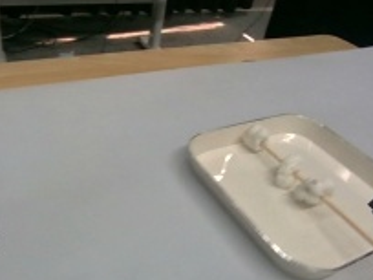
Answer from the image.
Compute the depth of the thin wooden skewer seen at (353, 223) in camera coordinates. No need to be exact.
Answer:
30 centimetres
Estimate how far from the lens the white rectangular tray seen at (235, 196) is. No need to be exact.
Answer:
31 centimetres
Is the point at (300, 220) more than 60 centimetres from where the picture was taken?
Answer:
no
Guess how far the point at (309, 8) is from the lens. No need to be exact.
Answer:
137 centimetres
